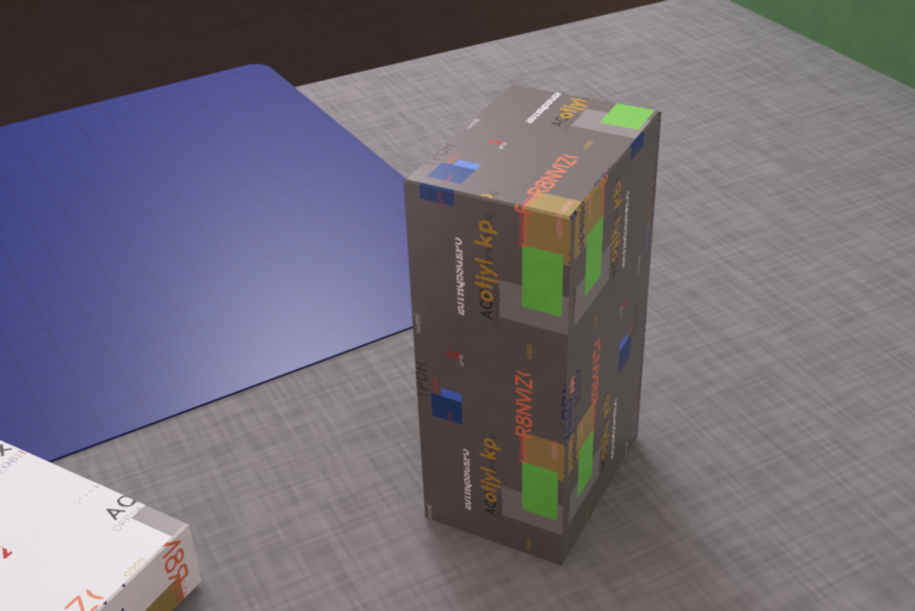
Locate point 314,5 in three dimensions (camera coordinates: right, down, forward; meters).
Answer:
(-0.327, -0.684, 2.692)

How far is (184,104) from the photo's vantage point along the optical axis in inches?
33.17

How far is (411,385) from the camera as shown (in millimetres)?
572

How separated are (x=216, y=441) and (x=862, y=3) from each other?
57.8 cm

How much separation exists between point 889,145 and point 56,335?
1.714 ft

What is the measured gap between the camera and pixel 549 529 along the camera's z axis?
0.46 metres

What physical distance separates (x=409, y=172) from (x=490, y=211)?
36.3 centimetres

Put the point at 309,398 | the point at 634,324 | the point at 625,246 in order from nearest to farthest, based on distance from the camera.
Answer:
the point at 625,246
the point at 634,324
the point at 309,398

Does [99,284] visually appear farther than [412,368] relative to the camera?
Yes

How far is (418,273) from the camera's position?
16.74 inches

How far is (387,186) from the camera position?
73.3 centimetres

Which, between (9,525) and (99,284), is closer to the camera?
(9,525)

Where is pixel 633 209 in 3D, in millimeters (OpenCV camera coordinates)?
(66, -36, 442)

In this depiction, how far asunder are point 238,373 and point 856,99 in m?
0.48

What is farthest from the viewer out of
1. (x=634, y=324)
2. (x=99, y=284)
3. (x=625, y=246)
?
(x=99, y=284)

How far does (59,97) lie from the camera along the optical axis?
2318 mm

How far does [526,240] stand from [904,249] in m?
0.35

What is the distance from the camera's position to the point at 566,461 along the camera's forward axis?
44.3 cm

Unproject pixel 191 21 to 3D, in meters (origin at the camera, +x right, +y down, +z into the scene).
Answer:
(-0.592, -0.632, 2.631)

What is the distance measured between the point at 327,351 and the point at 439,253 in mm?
193

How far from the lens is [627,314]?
1.540 ft

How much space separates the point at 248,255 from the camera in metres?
0.67

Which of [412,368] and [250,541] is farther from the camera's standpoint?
[412,368]
